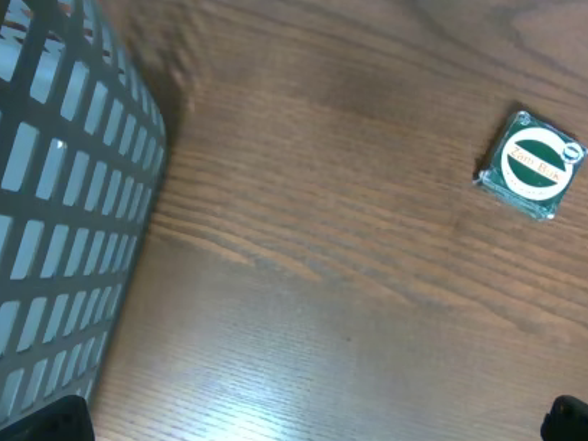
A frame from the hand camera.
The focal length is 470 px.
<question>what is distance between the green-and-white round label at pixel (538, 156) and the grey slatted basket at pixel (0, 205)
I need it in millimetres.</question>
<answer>348</answer>
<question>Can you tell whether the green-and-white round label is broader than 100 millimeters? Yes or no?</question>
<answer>no</answer>
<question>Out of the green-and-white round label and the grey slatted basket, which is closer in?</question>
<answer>grey slatted basket</answer>
